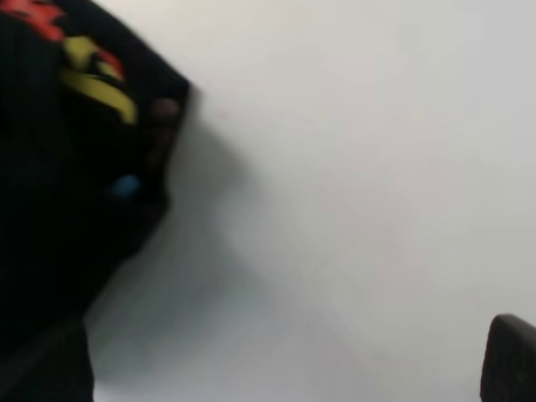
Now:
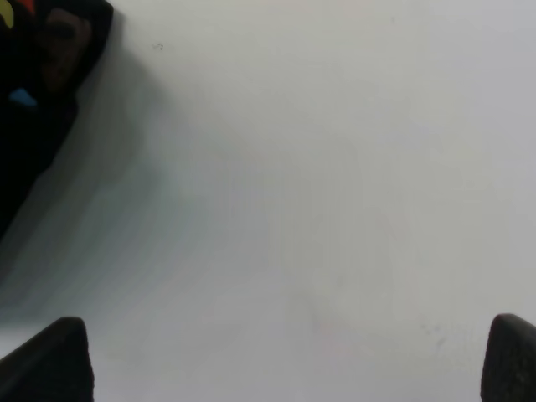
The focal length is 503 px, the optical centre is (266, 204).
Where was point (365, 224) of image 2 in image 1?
[416, 288]
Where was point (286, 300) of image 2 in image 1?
[336, 361]
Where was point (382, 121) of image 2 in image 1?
[433, 189]
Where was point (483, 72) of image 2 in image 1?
[532, 145]
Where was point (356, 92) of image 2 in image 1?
[407, 160]
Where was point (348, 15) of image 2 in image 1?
[400, 88]
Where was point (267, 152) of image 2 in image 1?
[319, 214]
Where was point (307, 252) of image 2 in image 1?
[358, 314]
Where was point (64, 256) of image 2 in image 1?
[118, 309]
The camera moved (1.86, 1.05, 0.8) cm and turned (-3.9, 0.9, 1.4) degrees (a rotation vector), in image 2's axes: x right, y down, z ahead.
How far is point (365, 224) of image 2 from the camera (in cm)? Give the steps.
Same point in image 1: (416, 288)
Lens distortion: small
With the camera's turn undone = (416, 288) rotated by (3.9, -0.9, -1.4) degrees = (408, 249)
Parallax in x = 408 − 365 = 43 px
Pixels from centre = 408 − 266 = 142 px
Depth = (focal length × move right − pixels from centre × move ahead) / parallax = (503 × 1.86 − 142 × 0.8) / 43 = (935.58 − 113.6) / 43 = 821.98 / 43 = 19.1 cm
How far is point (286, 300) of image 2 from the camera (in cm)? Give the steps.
Same point in image 1: (336, 361)
Lens distortion: small
With the camera's turn undone = (336, 361) rotated by (3.9, -0.9, -1.4) degrees = (330, 322)
Parallax in x = 330 − 286 = 44 px
Pixels from centre = 330 − 266 = 64 px
Depth = (focal length × move right − pixels from centre × move ahead) / parallax = (503 × 1.86 − 64 × 0.8) / 44 = (935.58 − 51.2) / 44 = 884.38 / 44 = 20.1 cm
